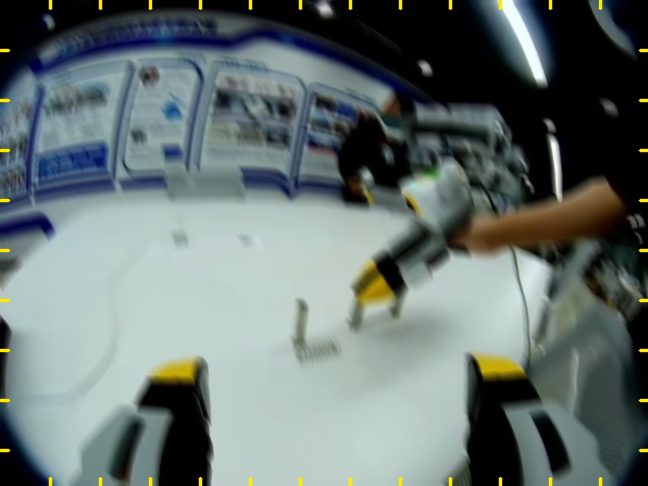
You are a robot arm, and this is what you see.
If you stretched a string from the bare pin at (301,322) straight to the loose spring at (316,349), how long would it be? 0.039 m
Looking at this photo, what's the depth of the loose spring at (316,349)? 0.254 m
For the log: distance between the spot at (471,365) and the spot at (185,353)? 0.265 m
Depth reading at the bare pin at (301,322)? 0.251 m
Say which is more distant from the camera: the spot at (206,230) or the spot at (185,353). the spot at (206,230)
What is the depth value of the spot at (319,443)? 0.143 m
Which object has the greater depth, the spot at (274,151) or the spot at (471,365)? the spot at (274,151)
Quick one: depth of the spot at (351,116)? 2.449 m
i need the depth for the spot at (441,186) 0.220 m
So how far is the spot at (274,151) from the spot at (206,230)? 1.830 m
